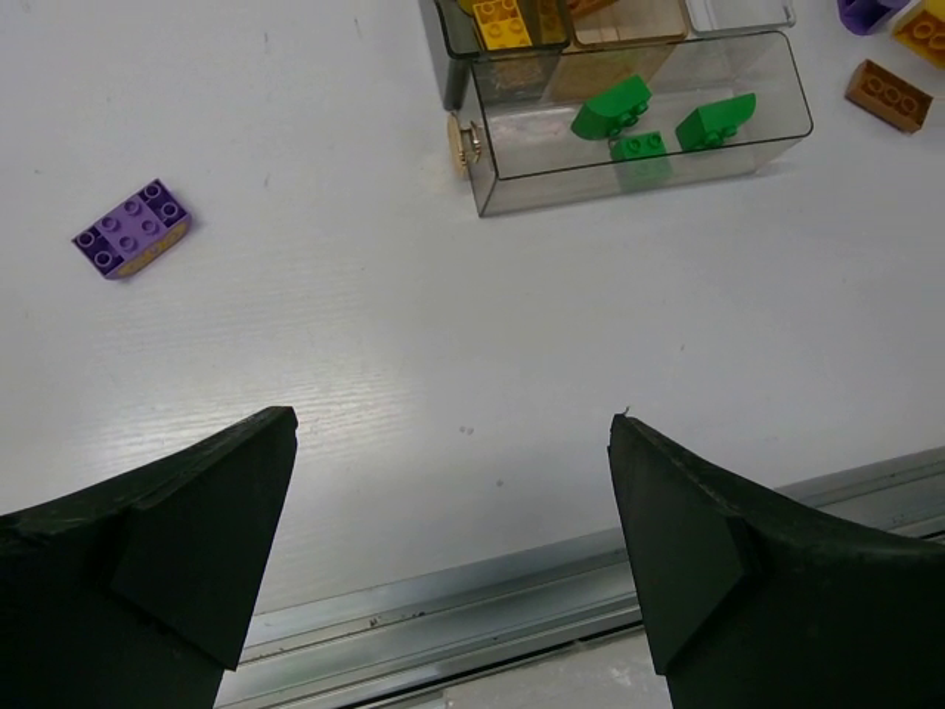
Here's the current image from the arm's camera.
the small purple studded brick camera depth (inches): 13.7
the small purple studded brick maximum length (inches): 2.4
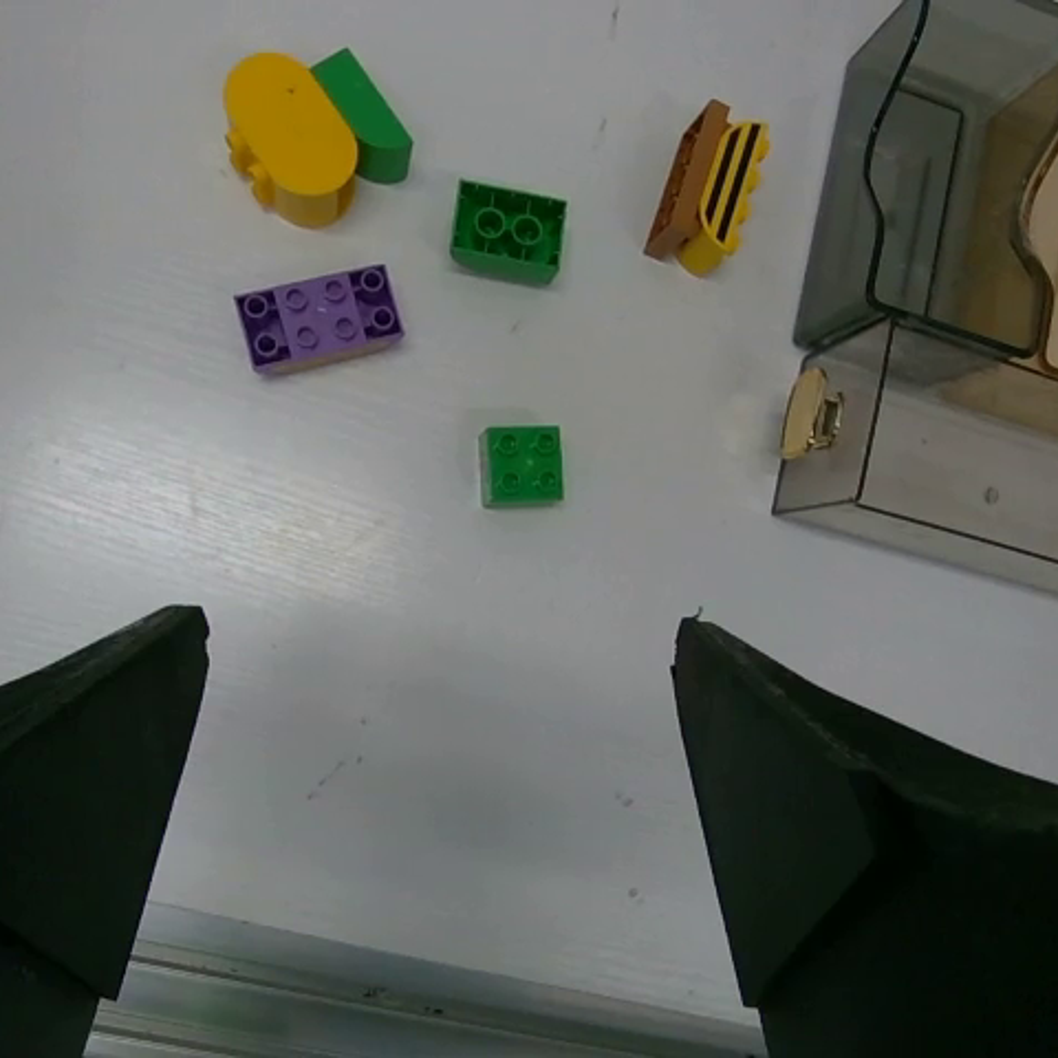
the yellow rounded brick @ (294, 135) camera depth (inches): 13.4
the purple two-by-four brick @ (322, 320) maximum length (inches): 2.4
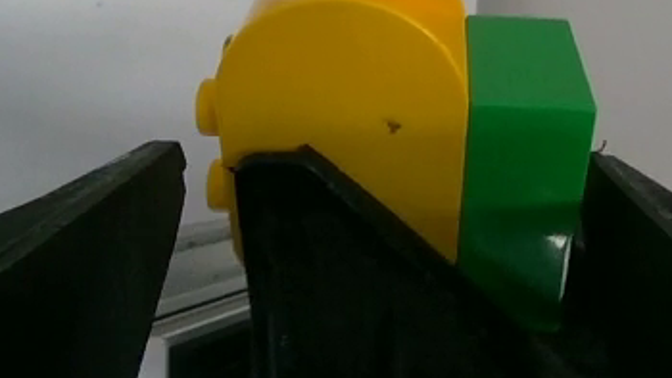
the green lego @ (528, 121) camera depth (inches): 4.4
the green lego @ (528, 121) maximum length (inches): 2.1
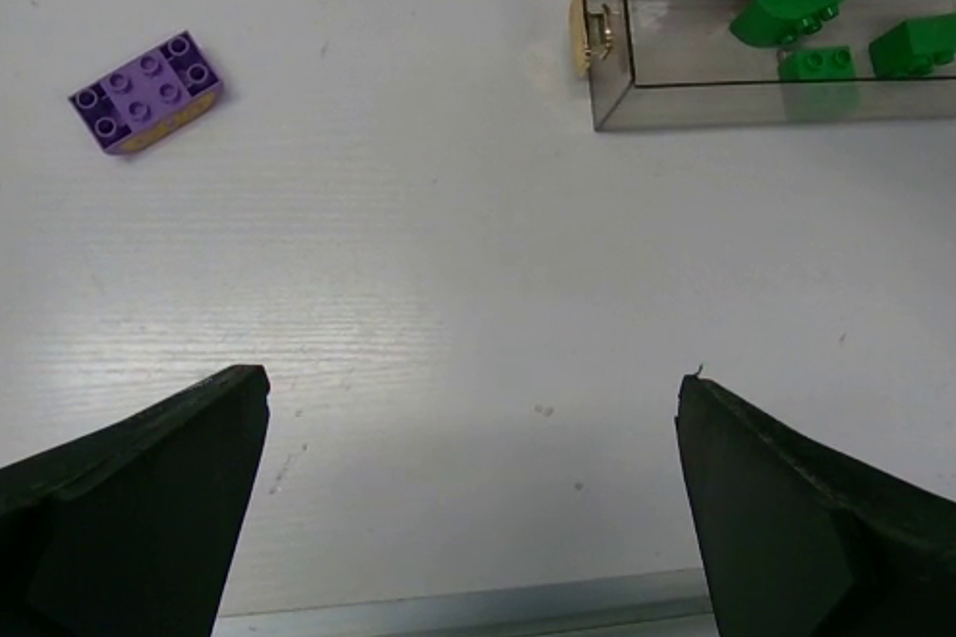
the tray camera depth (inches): 15.3
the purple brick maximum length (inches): 2.4
